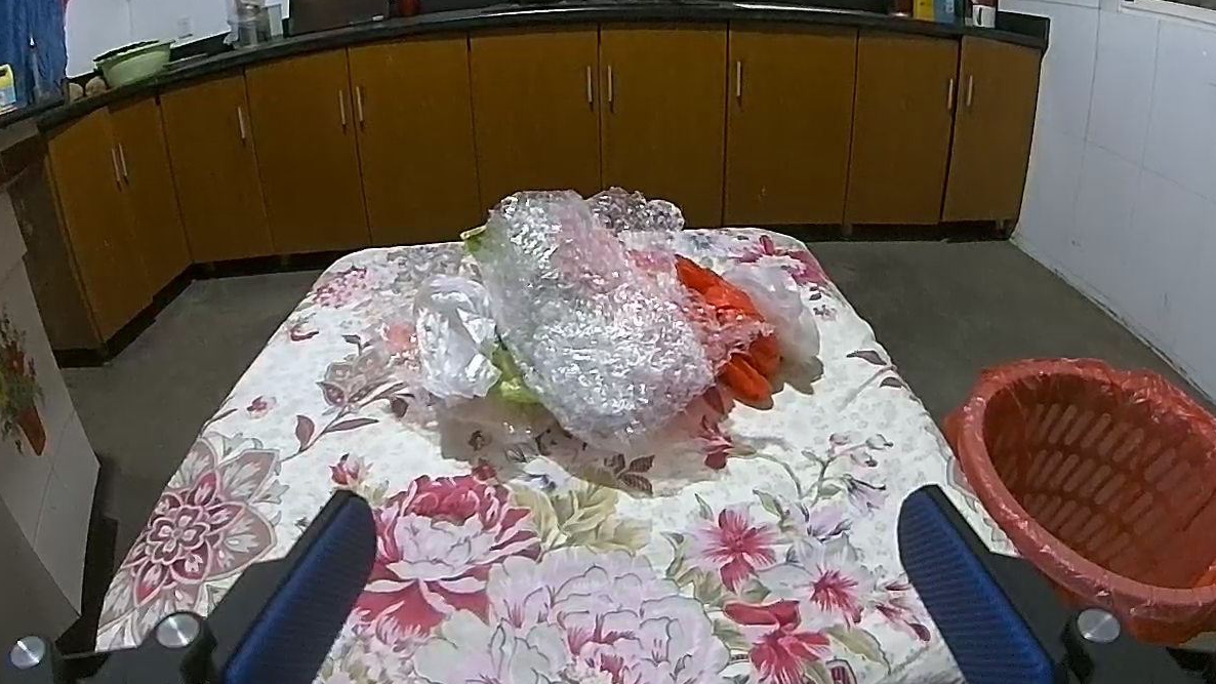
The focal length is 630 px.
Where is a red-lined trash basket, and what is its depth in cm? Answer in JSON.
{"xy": [1108, 478], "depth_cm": 46.2}
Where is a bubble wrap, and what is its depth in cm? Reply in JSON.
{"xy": [602, 339], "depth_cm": 38.6}
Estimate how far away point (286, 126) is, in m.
1.680
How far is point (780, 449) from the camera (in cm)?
40.1
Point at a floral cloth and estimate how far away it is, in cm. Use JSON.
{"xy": [573, 627], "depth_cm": 28.2}
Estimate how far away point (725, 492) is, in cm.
36.6
